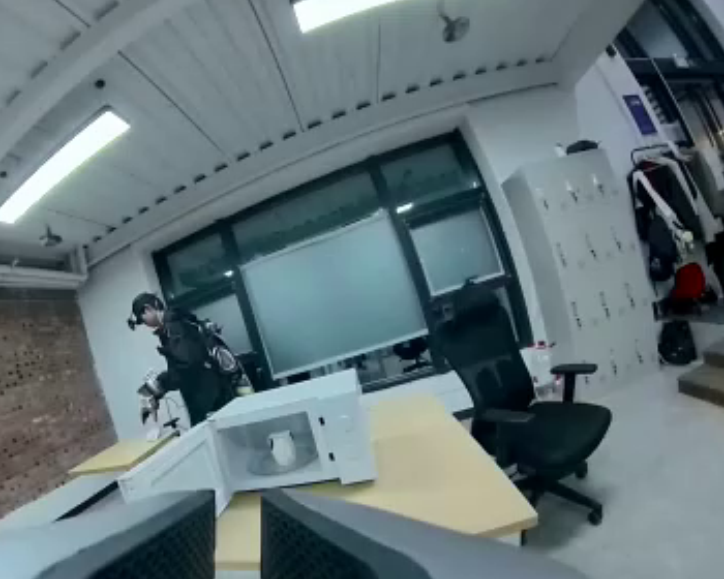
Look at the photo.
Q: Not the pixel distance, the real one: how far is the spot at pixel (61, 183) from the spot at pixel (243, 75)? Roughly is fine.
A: approx. 170 cm
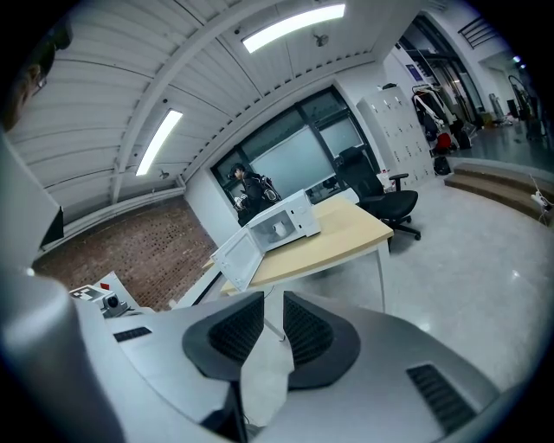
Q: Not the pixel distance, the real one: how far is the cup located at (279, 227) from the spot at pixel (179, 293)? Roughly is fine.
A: approx. 296 cm
